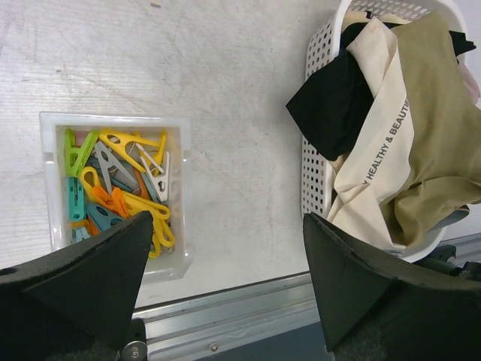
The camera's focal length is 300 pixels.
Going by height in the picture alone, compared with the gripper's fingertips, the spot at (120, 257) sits lower.
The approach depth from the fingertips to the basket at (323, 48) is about 262 mm.
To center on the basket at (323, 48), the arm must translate right.
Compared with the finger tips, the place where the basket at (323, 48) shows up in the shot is higher.
